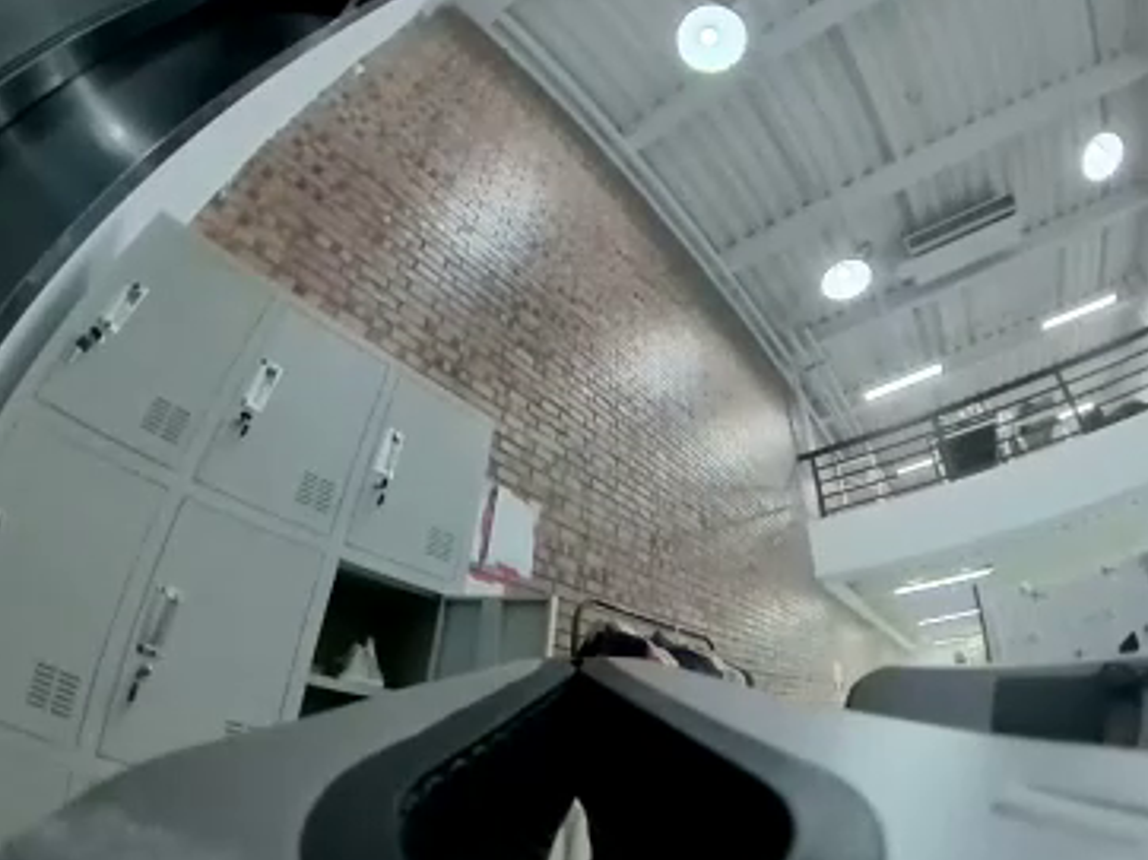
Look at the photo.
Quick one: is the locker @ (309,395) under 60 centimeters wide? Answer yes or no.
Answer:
Yes.
